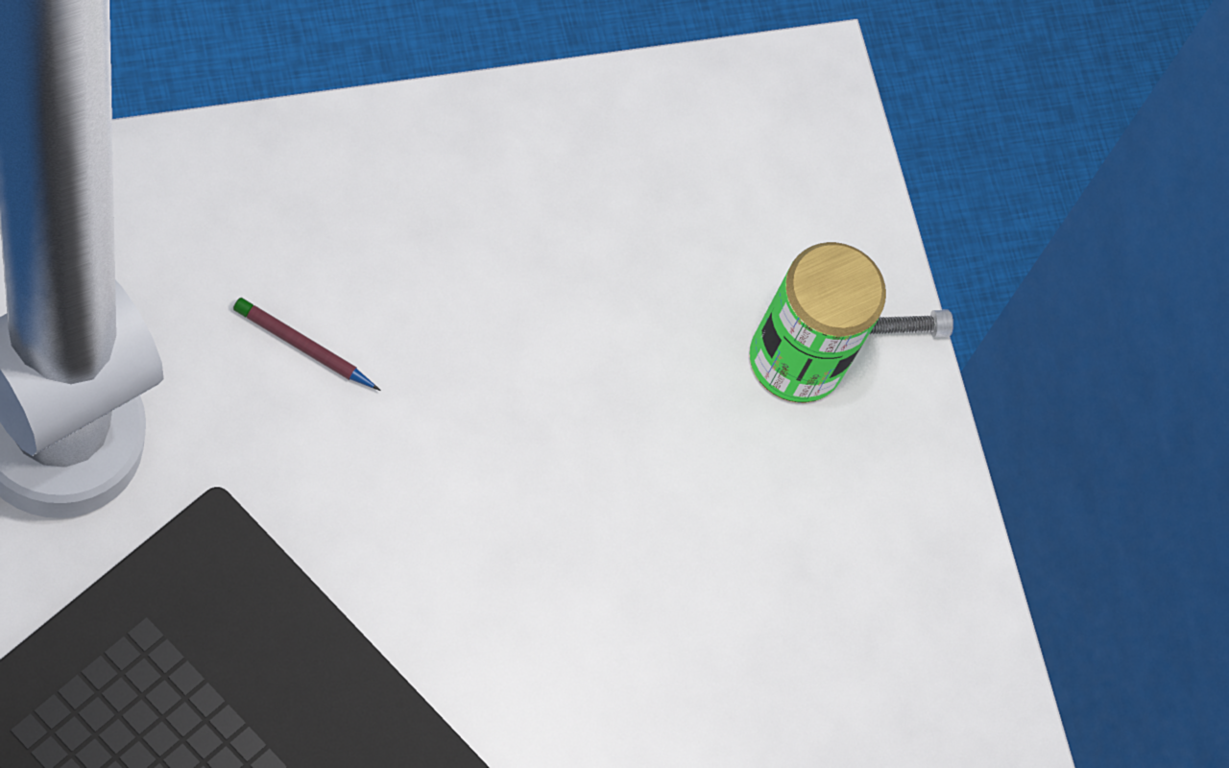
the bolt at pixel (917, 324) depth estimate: 2.36 metres
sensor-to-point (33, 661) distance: 2.17 metres
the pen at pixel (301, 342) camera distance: 2.28 metres
